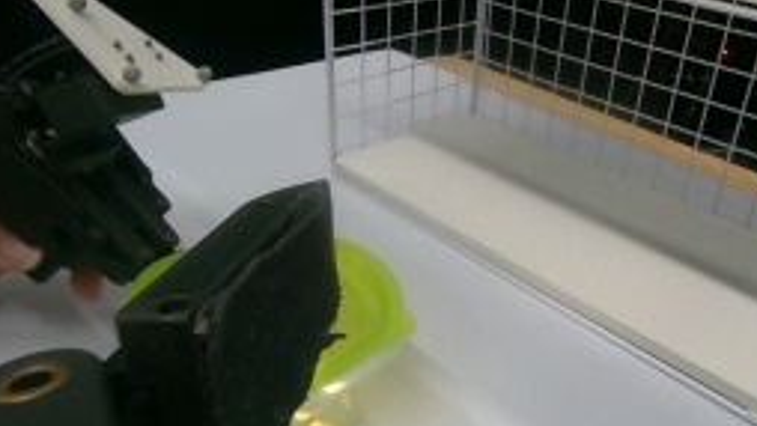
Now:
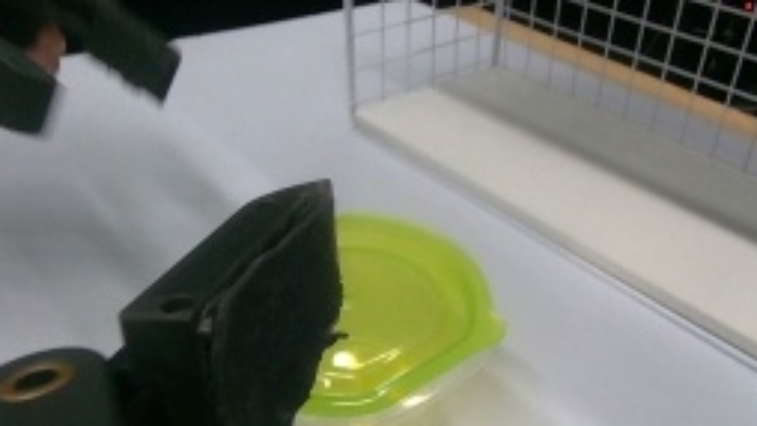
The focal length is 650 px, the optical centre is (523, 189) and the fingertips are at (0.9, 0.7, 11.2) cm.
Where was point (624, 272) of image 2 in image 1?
[594, 312]
